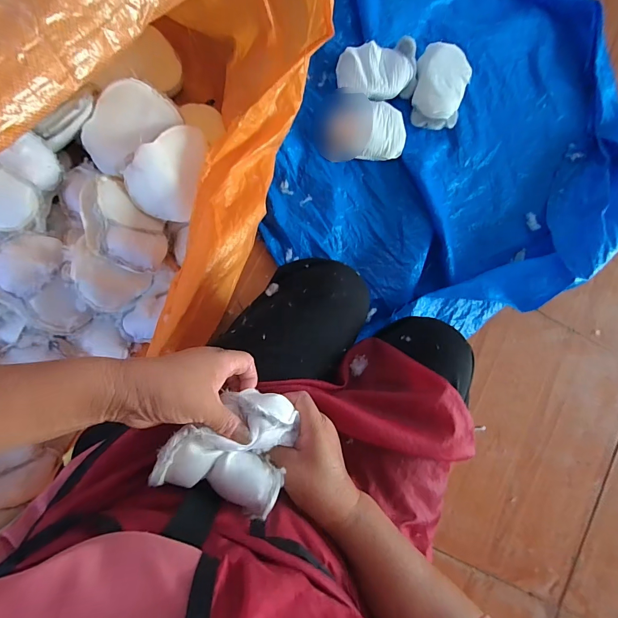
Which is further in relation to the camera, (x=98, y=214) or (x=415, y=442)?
(x=98, y=214)

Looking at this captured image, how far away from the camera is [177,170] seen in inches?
25.01

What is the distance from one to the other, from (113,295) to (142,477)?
43.1 cm

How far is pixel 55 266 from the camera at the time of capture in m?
0.590

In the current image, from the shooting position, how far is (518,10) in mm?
858

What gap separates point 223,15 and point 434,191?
542 millimetres

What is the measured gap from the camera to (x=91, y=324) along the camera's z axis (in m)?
0.658

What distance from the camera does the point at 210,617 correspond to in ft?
0.606

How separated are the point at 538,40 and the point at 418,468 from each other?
105.3 centimetres

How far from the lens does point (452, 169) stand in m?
0.832

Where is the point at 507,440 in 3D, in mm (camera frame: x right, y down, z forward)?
(458, 301, 806)

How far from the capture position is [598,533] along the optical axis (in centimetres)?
81.8

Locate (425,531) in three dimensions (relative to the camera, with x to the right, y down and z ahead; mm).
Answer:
(138, 263, 415)

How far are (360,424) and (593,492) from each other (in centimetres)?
82.1

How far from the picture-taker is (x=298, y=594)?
22.2 cm

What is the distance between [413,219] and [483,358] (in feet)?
1.185

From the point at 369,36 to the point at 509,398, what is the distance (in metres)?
0.889

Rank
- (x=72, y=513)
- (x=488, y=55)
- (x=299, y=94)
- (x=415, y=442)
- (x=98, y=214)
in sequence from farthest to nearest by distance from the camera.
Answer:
(x=488, y=55), (x=299, y=94), (x=98, y=214), (x=415, y=442), (x=72, y=513)

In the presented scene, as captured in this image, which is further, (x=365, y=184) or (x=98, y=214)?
(x=365, y=184)

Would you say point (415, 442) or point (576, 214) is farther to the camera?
point (576, 214)

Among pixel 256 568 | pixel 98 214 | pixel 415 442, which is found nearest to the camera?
pixel 256 568

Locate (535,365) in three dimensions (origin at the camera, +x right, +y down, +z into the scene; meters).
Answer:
(0.538, 0.133, 0.830)

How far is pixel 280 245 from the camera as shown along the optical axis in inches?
30.61
